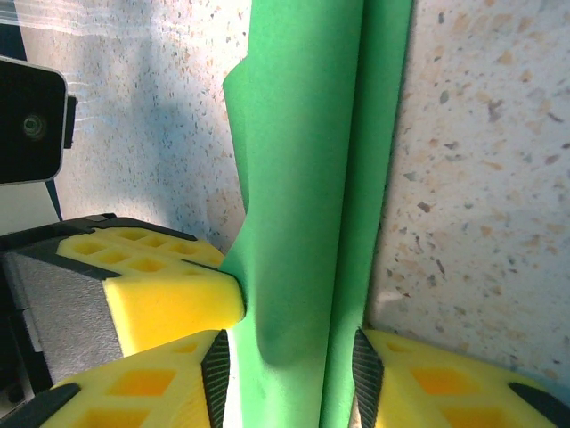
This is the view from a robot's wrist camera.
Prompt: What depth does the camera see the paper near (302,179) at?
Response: ~84 mm

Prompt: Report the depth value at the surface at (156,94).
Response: ~180 mm

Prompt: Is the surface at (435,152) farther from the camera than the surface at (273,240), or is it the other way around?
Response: the surface at (273,240)

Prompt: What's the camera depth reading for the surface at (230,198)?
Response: ~141 mm

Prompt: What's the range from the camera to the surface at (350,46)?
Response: ~75 mm

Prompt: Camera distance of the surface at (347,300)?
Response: ~96 mm

